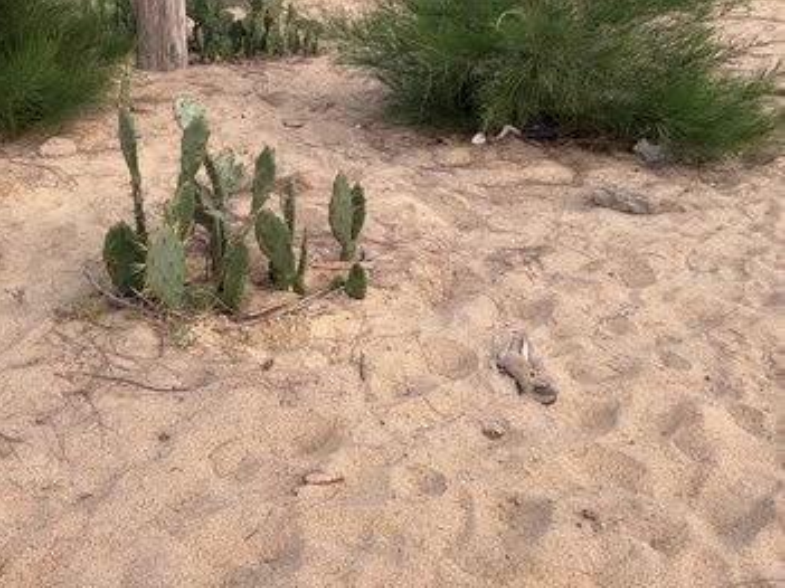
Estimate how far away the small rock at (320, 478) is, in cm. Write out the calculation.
Edge pixels: (301, 478), (344, 478)
Actual size ≈ 9.7 cm
Apparent size = 344 - 301 = 43 px
Focal length ≈ 990 px
Depth = focal length × actual size / apparent size = 990 × 9.7 / 43 = 223.3 cm
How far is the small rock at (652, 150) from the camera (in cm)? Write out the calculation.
Edge pixels: (633, 145), (666, 158)
Actual size ≈ 15.2 cm
Apparent size = √((666 - 633)² + (158 - 145)²) = 35 px
Depth = focal length × actual size / apparent size = 990 × 15.2 / 35 = 429.9 cm
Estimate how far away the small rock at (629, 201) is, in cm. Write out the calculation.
Edge pixels: (590, 190), (681, 211)
Actual size ≈ 35.3 cm
Apparent size = √((681 - 590)² + (211 - 190)²) = 93 px
Depth = focal length × actual size / apparent size = 990 × 35.3 / 93 = 375.8 cm
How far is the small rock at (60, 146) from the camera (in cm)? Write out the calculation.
Edge pixels: (38, 148), (77, 148)
Actual size ≈ 16.7 cm
Apparent size = 77 - 38 = 39 px
Depth = focal length × actual size / apparent size = 990 × 16.7 / 39 = 423.9 cm
